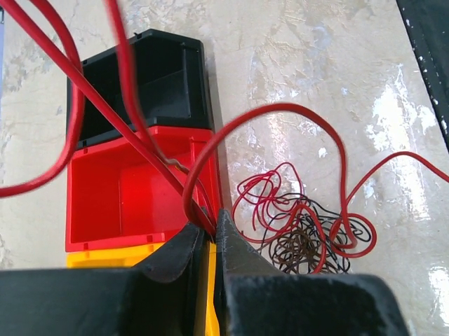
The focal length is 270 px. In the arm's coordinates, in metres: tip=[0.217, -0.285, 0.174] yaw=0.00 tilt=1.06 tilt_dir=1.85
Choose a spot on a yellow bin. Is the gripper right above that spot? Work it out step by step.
Yellow bin: at (123, 255)
Spot straight below the gripper: (285, 214)
Gap right in the picture: about -0.150 m
Gap up in the picture: about -0.042 m
Picture right, in the arm's axes = (cos(yaw), sin(yaw)) = (cos(0.00), sin(0.00)) = (1.000, 0.000)
Picture up, in the arm's axes = (-sin(yaw), cos(yaw)) = (0.000, 1.000)
Move = gap right * picture right + gap up * picture up = -0.150 * (1.000, 0.000) + (-0.042) * (0.000, 1.000) = (-0.150, -0.042) m
Goal = tip + move = (0.217, -0.285) + (-0.150, -0.042) = (0.067, -0.327) m
Length of the move = sqrt((-0.150)^2 + (-0.042)^2) = 0.156 m
Lined up (within 0.02 m)? 0.156 >= 0.02, so no
